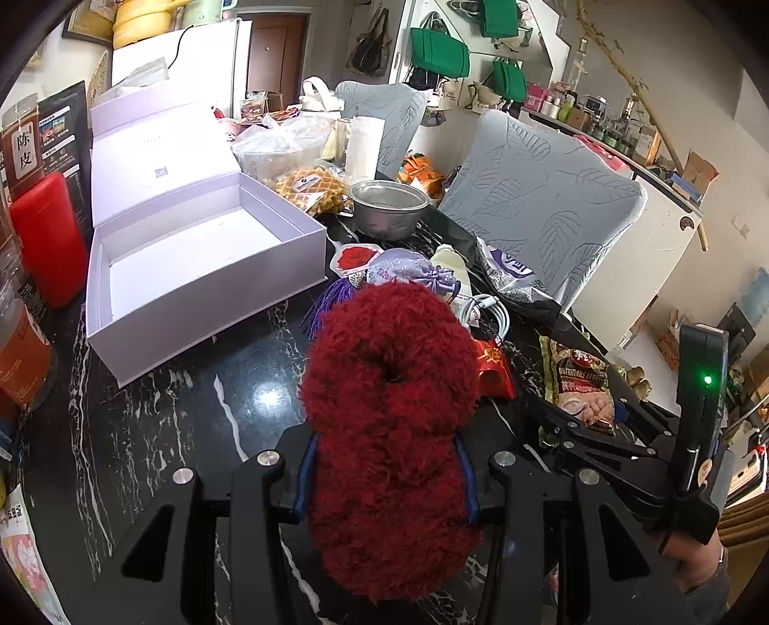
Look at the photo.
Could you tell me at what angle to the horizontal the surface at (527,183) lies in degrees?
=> 63
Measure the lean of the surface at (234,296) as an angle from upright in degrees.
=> 1
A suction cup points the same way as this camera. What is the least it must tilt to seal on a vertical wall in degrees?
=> 43
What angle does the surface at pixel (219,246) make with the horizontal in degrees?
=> 1
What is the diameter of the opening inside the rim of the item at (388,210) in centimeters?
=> 8.9
